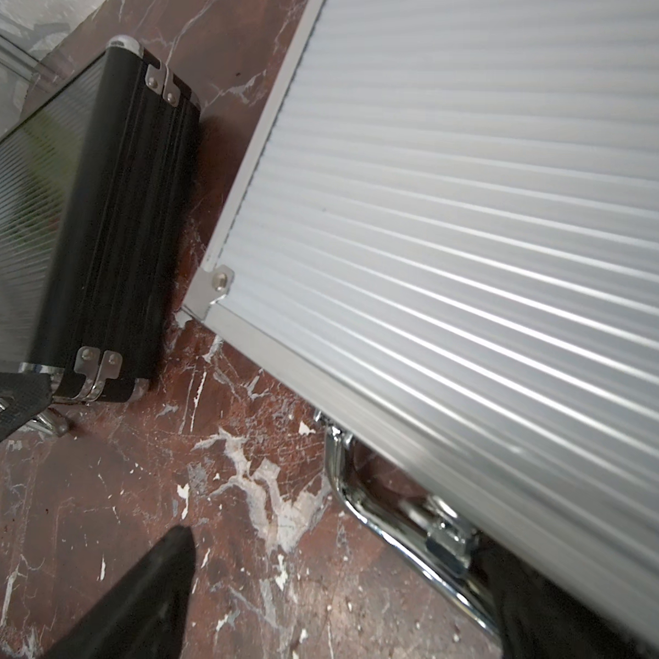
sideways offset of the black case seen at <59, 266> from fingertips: Left: 150mm
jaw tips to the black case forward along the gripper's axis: 129mm
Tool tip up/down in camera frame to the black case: Up
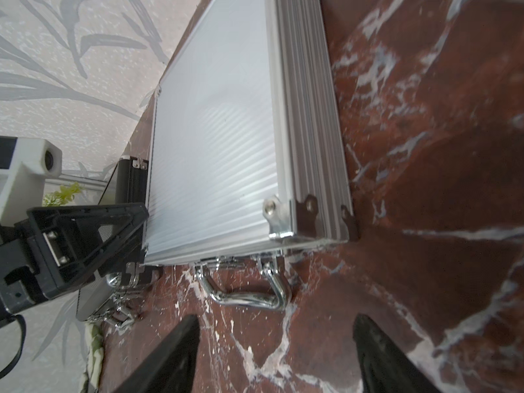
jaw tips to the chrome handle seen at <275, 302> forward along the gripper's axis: 56mm
